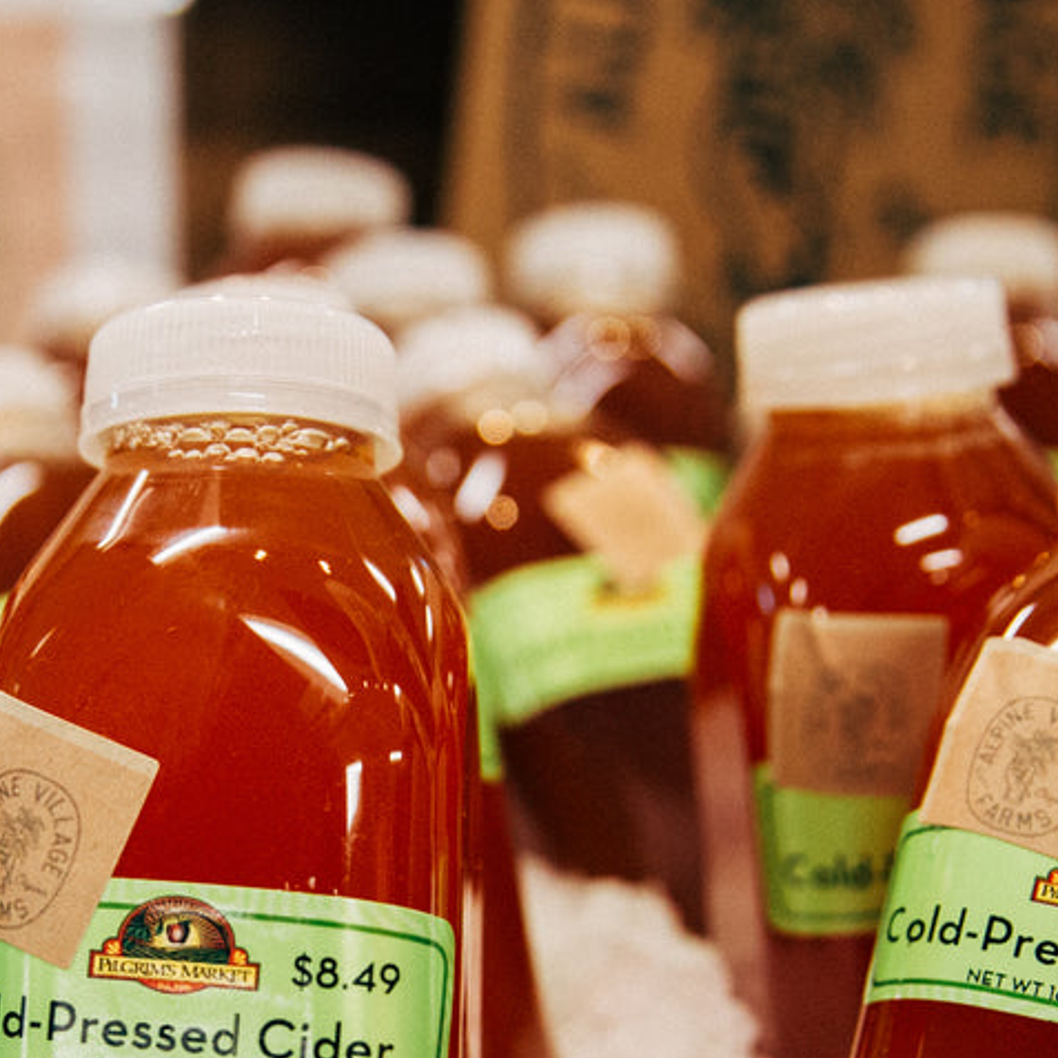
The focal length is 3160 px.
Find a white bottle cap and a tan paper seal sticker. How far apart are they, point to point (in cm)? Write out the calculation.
White bottle cap: pixel (242, 364), depth ≈ 41.3 cm
Tan paper seal sticker: pixel (43, 826), depth ≈ 39.6 cm
Difference across the image ≈ 6.4 cm
Depth difference = 41.3 - 39.6 = 1.7 cm
Distance = √(difference across the image² + depth difference²) = √(6.4² + 1.7²) = 6.6 cm
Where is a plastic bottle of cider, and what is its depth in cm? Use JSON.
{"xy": [214, 977], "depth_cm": 38.8}
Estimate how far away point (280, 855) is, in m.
0.391
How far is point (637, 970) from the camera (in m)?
0.533
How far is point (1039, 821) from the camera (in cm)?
40.6
